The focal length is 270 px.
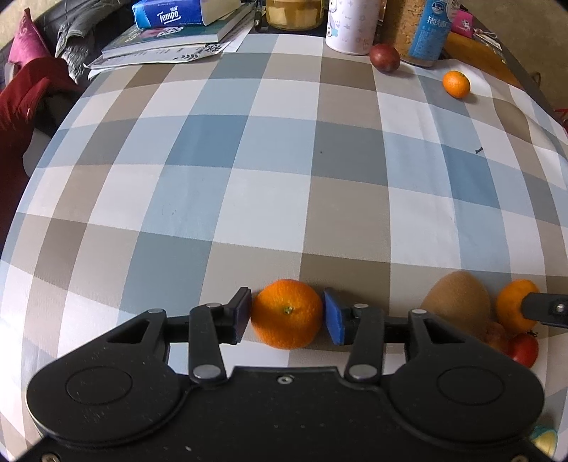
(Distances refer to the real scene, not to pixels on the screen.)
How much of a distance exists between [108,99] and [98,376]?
0.363m

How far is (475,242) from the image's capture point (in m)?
0.186

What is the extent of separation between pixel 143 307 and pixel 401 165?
0.789 ft

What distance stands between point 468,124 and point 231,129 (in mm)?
273

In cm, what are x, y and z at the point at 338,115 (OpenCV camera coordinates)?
(5.1, -11.3, 23.7)

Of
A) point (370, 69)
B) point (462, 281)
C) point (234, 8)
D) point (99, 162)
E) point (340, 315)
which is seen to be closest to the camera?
point (340, 315)

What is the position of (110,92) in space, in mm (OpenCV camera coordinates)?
(-247, -195, 273)

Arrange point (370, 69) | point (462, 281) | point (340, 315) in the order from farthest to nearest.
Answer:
point (370, 69), point (462, 281), point (340, 315)

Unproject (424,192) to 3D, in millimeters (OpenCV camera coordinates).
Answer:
(119, -34, 204)

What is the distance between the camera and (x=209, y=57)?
28.8 cm

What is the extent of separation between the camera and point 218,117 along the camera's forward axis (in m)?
0.238

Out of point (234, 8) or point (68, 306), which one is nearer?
point (68, 306)

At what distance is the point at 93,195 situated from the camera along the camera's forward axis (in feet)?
0.675

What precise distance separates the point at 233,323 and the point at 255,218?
101 mm

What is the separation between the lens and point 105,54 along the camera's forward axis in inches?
12.32

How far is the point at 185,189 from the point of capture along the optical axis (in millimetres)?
205

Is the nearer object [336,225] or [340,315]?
[340,315]

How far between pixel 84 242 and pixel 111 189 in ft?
0.184

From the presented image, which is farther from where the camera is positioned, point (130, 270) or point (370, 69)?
point (370, 69)

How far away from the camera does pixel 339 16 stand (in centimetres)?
24.3

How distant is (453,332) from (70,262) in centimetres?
27.6

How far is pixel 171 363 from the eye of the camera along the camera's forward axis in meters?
0.150

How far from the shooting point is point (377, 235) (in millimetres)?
189
